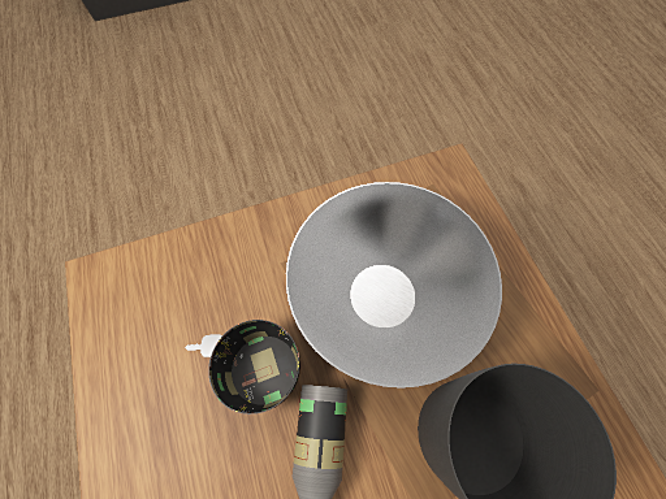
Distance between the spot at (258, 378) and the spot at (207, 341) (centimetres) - 8.4 cm
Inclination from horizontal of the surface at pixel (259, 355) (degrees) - 0 degrees
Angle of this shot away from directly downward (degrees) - 23 degrees
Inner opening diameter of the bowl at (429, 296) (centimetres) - 23.9 cm
